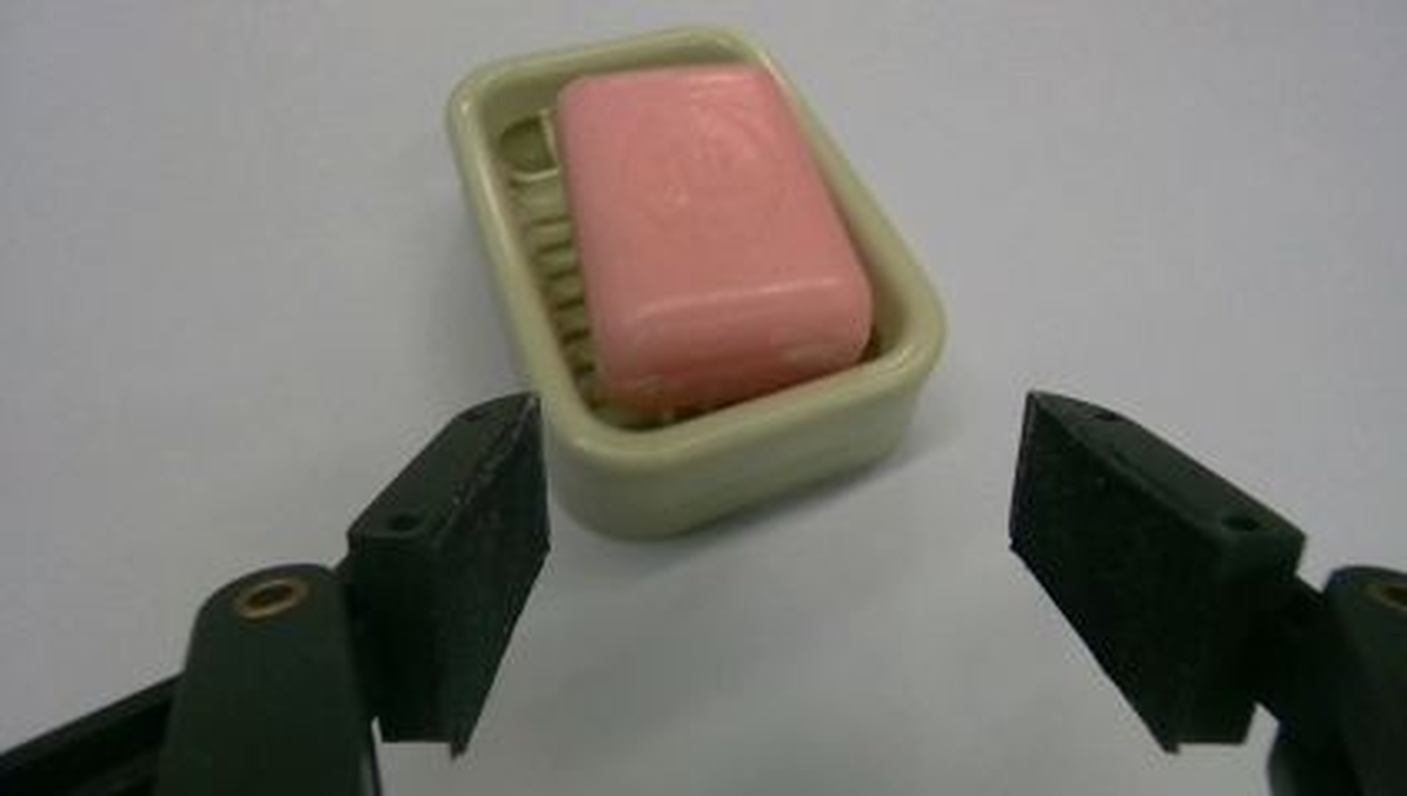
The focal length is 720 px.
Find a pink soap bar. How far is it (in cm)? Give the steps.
Position in the image: (715, 207)
Opposite edges: (579, 254), (836, 206)
Size in pixels = √((836 − 579)² + (254 − 206)²) = 261 px
True size ≈ 5.2 cm
Distance from the camera = focal length × true size / size in pixels = 720 × 5.2 / 261 = 14.3 cm
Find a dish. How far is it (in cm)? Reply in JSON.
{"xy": [731, 456], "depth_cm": 13.5}
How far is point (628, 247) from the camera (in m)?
0.134
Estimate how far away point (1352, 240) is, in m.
0.209
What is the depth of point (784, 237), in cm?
13.7
